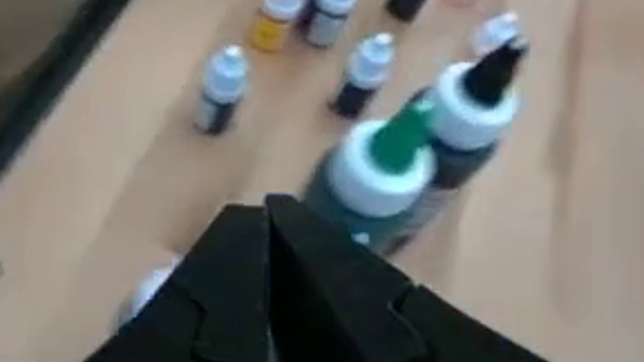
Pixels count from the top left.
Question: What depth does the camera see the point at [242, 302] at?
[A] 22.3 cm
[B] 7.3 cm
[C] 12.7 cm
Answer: [B] 7.3 cm

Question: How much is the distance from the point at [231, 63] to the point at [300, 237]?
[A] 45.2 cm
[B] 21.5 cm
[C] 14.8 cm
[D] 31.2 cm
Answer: [B] 21.5 cm

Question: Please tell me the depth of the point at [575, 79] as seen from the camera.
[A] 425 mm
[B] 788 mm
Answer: [A] 425 mm

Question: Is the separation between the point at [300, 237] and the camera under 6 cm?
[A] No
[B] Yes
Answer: [A] No

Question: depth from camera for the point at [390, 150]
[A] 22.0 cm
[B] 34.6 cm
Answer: [A] 22.0 cm

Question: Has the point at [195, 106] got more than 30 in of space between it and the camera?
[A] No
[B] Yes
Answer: [A] No

